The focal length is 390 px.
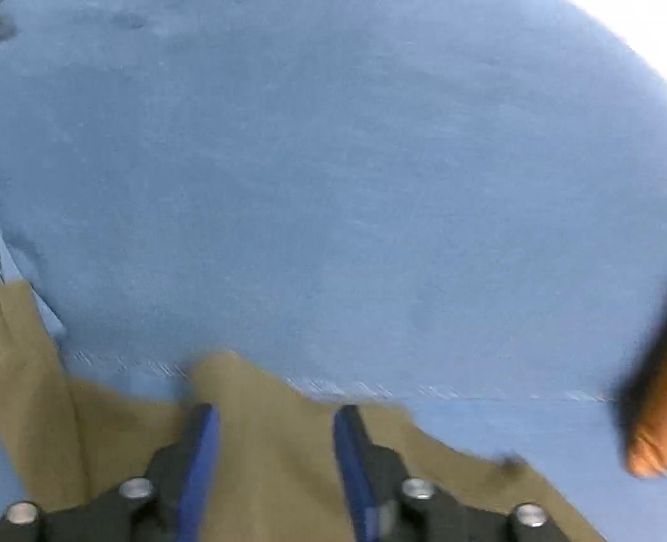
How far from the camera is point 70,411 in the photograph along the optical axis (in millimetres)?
236

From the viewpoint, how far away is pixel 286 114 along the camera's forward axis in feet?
0.711

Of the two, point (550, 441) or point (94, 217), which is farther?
point (550, 441)

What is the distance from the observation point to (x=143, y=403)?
0.270 meters

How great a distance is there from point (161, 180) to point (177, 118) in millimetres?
42

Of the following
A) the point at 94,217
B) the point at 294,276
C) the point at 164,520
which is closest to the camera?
the point at 164,520

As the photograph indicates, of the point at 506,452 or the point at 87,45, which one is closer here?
the point at 87,45

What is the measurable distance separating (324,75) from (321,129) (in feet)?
0.112

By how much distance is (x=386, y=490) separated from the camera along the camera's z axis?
7.9 cm

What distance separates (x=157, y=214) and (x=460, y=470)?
0.298 meters

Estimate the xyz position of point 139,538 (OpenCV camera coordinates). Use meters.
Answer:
(-0.037, 0.053, 0.057)

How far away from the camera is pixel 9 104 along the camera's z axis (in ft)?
0.547

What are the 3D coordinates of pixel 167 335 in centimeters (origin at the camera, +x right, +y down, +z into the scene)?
(-13.5, 5.2, 29.6)

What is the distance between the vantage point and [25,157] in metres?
0.188

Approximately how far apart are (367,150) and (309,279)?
106 mm

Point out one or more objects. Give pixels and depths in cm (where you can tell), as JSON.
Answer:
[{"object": "khaki garment", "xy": [281, 519]}, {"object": "blue sofa seat", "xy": [567, 455], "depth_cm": 33.0}]

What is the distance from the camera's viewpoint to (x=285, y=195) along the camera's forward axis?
0.813ft

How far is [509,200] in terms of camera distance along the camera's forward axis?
0.917 ft
